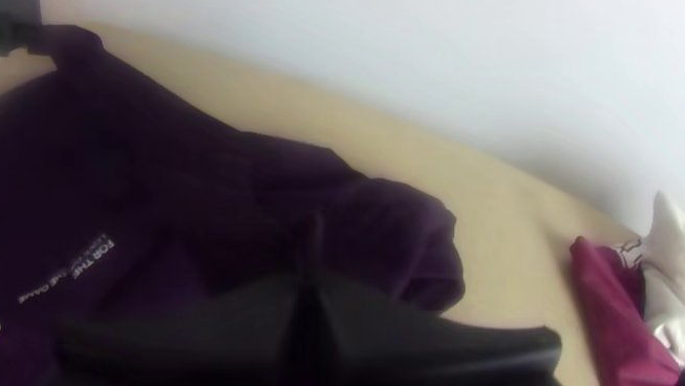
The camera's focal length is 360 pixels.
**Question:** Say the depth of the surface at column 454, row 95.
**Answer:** 50 cm

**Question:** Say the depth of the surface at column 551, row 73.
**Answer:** 41 cm

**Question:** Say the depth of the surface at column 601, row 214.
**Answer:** 35 cm

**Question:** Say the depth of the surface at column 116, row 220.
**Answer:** 22 cm

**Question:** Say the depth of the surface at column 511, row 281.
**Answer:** 26 cm

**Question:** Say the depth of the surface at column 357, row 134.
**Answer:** 38 cm

